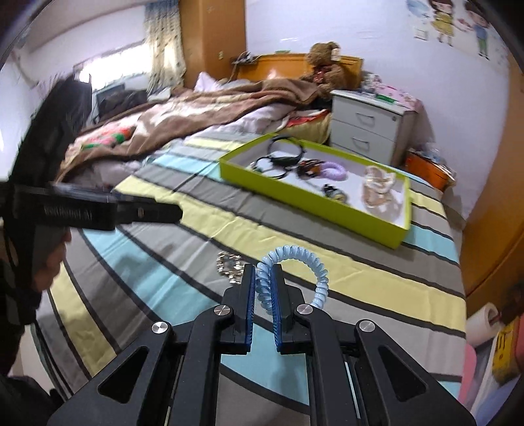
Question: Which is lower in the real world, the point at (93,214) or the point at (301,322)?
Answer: It's the point at (301,322).

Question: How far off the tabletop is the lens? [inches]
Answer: It's 6.5 inches up.

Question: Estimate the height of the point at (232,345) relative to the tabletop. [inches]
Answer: It's 3.4 inches up.

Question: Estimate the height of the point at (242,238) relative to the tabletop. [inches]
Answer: It's 0.0 inches up.

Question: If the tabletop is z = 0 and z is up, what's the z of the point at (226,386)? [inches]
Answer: Its height is 0.0 inches.

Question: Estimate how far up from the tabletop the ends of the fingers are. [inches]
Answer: The tips are 2.0 inches up.

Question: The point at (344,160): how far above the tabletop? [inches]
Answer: Its height is 0.7 inches.

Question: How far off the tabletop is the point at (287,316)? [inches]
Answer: Its height is 3.4 inches.

